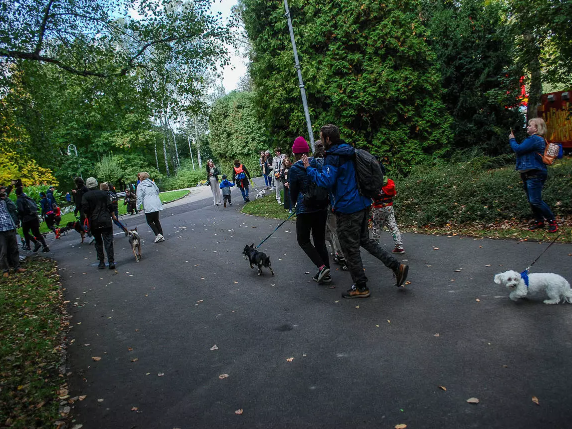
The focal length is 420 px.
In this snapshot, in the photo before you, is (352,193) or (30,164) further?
(30,164)

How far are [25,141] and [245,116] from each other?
122 ft

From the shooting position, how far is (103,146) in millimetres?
48992

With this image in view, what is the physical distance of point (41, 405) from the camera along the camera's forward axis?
161 inches

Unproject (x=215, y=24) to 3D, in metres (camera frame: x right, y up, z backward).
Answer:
(-2.36, 6.39, -14.15)

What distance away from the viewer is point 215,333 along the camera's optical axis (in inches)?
208

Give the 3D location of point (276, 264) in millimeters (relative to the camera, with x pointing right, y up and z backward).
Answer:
(-185, -970, -8206)

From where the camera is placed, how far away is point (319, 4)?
59.6 ft

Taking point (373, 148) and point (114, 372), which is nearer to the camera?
point (114, 372)

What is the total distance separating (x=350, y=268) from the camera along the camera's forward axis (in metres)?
5.58

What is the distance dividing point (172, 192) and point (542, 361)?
3893 centimetres

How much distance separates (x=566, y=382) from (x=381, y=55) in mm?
15419

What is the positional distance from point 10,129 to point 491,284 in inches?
446

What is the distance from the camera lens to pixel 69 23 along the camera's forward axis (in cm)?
1078

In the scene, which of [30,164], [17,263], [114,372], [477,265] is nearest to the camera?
[114,372]

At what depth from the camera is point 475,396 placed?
326 cm

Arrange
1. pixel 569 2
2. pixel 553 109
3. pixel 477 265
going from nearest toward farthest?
pixel 477 265, pixel 569 2, pixel 553 109

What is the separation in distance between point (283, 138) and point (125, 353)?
1637 centimetres

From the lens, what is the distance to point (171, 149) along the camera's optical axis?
233 feet

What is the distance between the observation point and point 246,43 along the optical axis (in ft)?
135

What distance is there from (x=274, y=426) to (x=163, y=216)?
17.5 m

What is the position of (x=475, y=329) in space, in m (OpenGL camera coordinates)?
(1.98, -1.21, -4.37)

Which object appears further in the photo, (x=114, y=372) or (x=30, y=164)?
(x=30, y=164)
